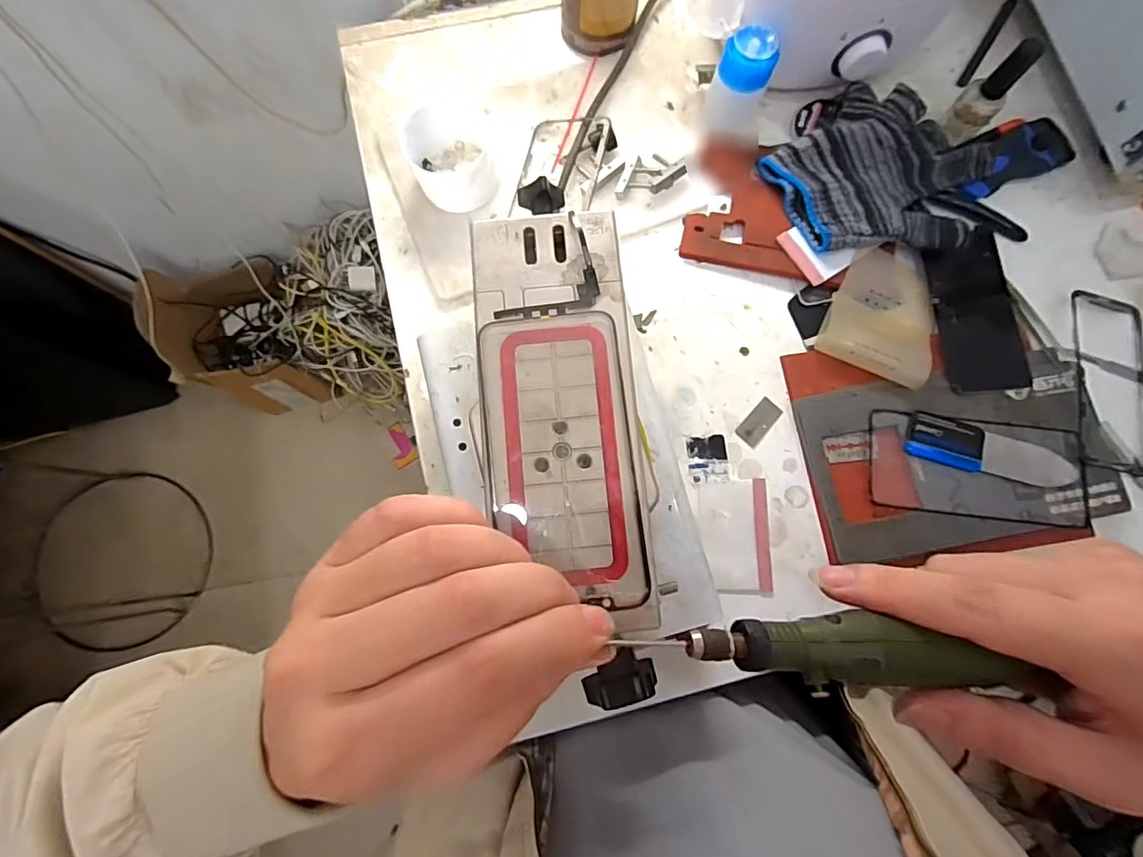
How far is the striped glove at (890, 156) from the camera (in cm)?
42.2
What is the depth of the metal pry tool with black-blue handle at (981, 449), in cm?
39.3
